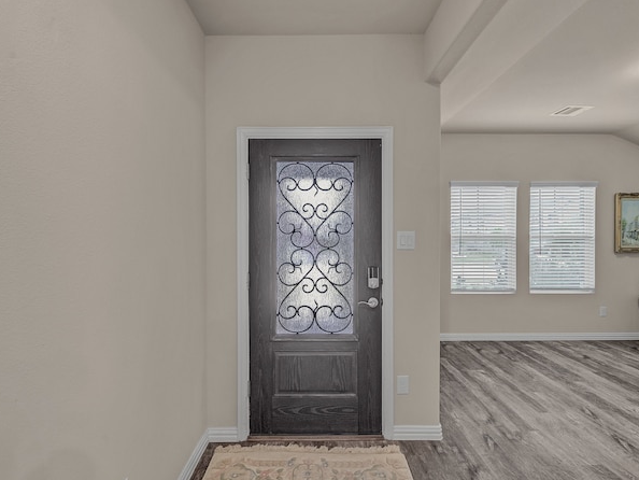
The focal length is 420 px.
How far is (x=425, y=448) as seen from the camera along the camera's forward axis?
268 centimetres

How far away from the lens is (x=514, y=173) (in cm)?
552

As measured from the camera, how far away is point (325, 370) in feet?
9.30

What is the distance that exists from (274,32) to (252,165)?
0.87 m

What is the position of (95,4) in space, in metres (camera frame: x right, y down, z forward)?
(-0.75, -0.78, 1.40)

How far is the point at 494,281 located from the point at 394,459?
3.62 metres

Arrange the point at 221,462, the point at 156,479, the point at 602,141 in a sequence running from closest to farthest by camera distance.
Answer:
the point at 156,479 < the point at 221,462 < the point at 602,141

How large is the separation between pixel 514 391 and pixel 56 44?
402cm

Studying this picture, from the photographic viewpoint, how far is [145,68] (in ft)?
5.97

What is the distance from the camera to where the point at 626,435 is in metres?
2.90

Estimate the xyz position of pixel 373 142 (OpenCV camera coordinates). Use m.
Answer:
(0.36, -0.65, 2.84)

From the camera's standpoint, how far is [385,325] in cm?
282

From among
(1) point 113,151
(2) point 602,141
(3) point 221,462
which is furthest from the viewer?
(2) point 602,141

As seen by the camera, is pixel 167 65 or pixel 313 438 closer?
pixel 167 65

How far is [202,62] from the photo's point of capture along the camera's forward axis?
2760mm

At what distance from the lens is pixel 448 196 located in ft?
18.1

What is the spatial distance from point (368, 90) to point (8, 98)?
2209 millimetres

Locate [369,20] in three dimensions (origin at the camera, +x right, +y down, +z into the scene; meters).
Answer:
(0.31, -1.36, 2.65)

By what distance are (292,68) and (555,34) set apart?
180 centimetres

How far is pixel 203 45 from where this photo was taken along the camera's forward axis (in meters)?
2.79

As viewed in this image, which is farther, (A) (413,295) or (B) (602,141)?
(B) (602,141)

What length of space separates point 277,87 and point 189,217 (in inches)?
42.3
